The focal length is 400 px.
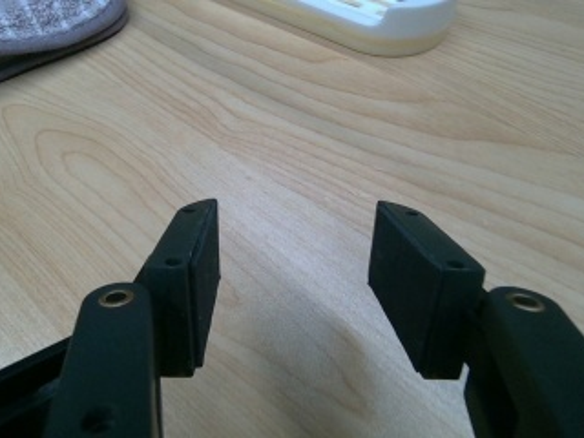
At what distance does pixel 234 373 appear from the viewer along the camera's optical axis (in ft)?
0.380

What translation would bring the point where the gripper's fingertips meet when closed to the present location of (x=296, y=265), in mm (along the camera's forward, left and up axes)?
(24, -1, -10)

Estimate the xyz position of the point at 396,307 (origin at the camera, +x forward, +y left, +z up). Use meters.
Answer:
(0.090, -0.023, -0.020)

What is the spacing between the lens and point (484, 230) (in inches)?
5.78

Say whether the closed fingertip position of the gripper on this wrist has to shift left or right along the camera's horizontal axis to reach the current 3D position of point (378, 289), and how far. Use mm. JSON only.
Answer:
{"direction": "right", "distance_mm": 20}

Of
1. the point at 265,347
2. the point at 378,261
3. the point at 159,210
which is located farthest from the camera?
the point at 159,210

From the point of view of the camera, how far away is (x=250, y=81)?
0.194m

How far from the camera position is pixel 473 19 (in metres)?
0.228

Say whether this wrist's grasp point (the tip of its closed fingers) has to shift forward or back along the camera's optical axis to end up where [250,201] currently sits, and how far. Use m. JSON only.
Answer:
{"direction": "forward", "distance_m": 0.039}

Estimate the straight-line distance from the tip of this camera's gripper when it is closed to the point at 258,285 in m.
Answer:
0.028

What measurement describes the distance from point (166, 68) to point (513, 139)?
0.165 meters

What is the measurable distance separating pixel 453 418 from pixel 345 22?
0.180 metres

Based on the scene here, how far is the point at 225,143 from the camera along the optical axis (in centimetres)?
16.9

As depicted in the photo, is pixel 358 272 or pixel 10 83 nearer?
pixel 358 272

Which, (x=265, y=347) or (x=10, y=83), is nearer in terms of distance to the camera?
(x=265, y=347)

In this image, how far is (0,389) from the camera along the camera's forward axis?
57 mm

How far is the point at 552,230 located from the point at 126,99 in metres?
0.186

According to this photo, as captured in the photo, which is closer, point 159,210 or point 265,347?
point 265,347

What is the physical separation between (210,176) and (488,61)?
0.501 ft

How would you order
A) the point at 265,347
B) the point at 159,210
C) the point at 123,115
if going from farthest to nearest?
the point at 123,115
the point at 159,210
the point at 265,347

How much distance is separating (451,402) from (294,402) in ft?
0.144

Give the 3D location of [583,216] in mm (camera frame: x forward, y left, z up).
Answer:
(151, -106, 1)

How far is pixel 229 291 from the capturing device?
0.130 metres

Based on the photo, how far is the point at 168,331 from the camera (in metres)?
0.073

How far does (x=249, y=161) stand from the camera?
0.163 meters

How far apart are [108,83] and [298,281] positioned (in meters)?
0.142

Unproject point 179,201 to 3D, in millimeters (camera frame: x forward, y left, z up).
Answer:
(151, 44, 7)
